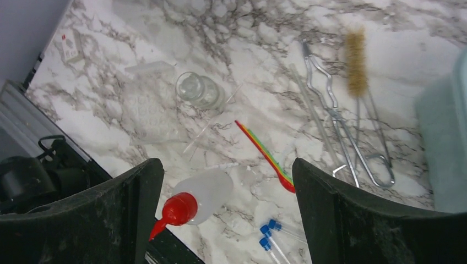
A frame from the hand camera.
Q: From the camera's view, is it false that the red cap at column 180, row 205 is to the left of the gripper?
A: no
Q: Should a hand pushing the red cap at column 180, row 205 toward the gripper rest on its right side, camera's view?
A: no
